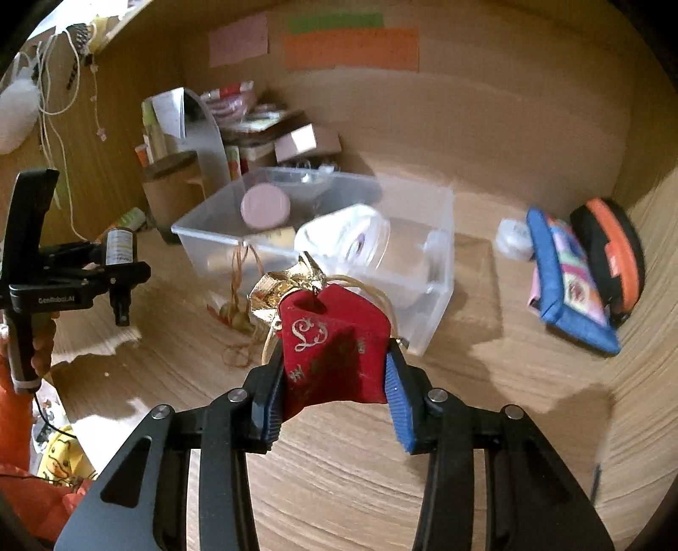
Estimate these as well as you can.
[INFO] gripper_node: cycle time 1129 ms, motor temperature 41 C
So how far away from us is the red pouch located at (335, 352) in this picture? Reply in plain English.
Answer: The z-distance from the camera to the red pouch located at (335, 352) is 0.098 metres.
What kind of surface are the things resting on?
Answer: A light wood-grain desk or shelf
camera to the point at (187, 80) distance pls
Reply in plain English.
Answer: The distance from the camera to the point at (187, 80) is 0.362 metres.
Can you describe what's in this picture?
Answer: A black gripper with blue pads holds a small red drawstring pouch in front of a clear plastic bin on a wooden surface, with assorted items around it and another handheld device at the left.
Checking: how far is the bottle located at (120, 246) from the point at (361, 112)? Reply in plain English.
Answer: Measured in 3D, the distance from the bottle located at (120, 246) to the point at (361, 112) is 0.343 metres.
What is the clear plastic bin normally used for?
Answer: Storing and organizing small items
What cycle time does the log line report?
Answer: The log line reports a cycle time of 1129 ms.
From this vantage point, how far off is the bottle located at (120, 246)? Reply in plain English.
Answer: The estimated depth of the bottle located at (120, 246) from the camera is 0.172 metres.
